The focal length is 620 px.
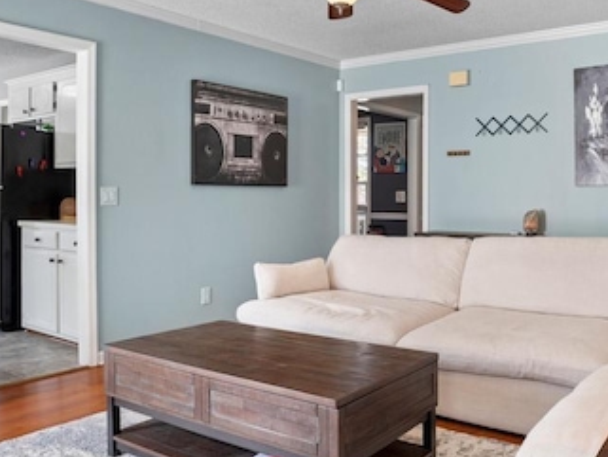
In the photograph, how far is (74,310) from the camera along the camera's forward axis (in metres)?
4.74

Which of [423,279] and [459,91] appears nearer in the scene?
[423,279]

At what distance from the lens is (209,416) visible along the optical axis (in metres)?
2.30

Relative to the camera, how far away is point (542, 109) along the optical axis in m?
4.58

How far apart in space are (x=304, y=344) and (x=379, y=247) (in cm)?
158

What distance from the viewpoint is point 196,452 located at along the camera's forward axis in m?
2.49

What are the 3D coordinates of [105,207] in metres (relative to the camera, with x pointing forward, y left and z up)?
(4.14, 1.26, 0.14)

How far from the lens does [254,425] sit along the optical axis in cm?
214

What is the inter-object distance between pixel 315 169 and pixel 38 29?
8.46ft

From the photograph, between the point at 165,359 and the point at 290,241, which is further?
the point at 290,241

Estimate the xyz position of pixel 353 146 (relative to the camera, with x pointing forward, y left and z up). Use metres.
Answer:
(5.79, -0.48, 0.77)

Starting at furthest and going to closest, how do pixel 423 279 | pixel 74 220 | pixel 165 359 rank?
1. pixel 74 220
2. pixel 423 279
3. pixel 165 359

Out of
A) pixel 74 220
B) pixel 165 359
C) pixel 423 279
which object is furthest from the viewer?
pixel 74 220

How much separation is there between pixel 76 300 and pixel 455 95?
3324mm

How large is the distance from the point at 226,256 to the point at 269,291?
1.13 m

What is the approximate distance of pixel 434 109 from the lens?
519 centimetres

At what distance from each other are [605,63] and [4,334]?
5.03 m

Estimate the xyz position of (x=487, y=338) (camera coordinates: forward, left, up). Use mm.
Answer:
(2798, -846, -500)

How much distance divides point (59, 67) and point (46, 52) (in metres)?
0.24

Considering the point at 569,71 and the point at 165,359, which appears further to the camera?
the point at 569,71

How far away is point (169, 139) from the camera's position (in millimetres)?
4469

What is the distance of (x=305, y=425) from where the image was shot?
1.99 metres

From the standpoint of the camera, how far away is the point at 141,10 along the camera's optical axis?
421cm
